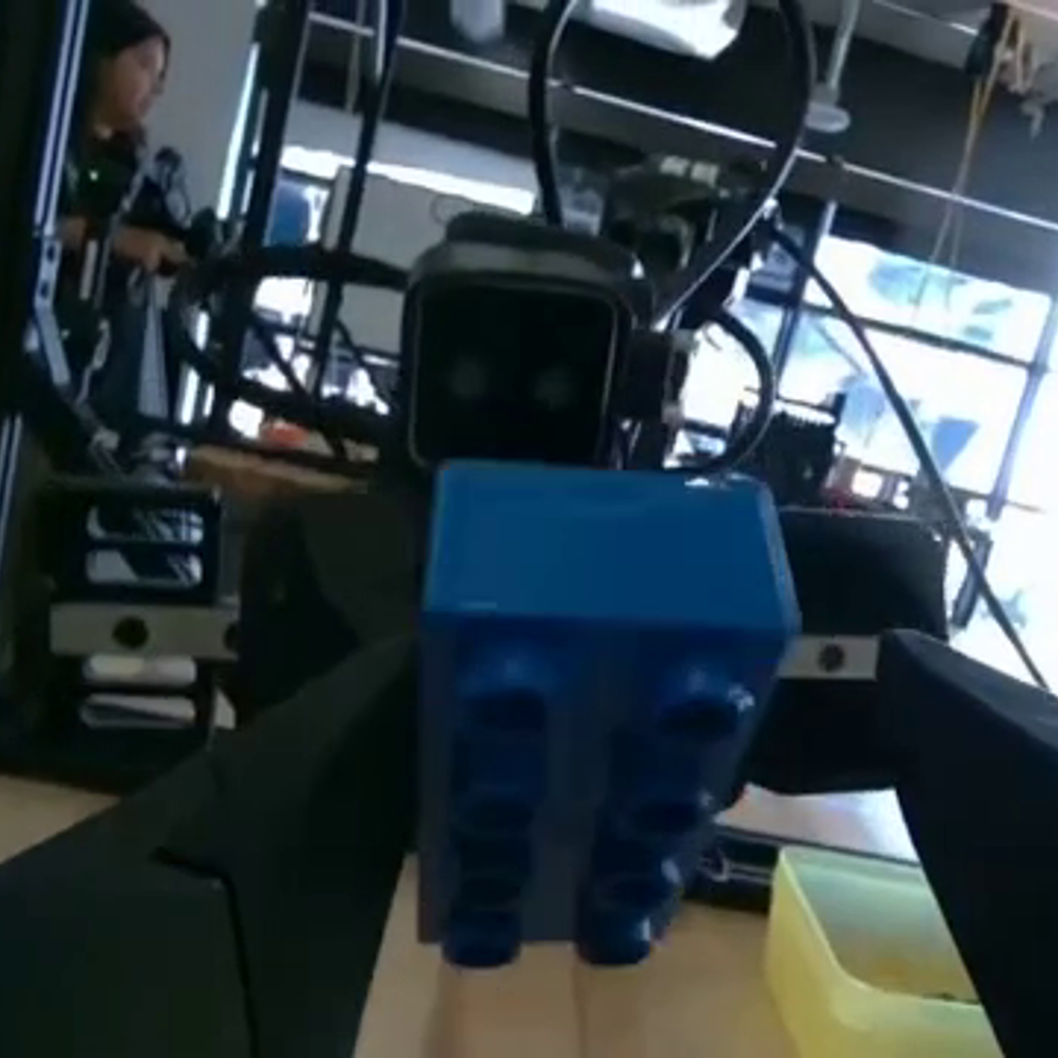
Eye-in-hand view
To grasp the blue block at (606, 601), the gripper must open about 3 cm.
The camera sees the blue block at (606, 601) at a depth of 9 cm.
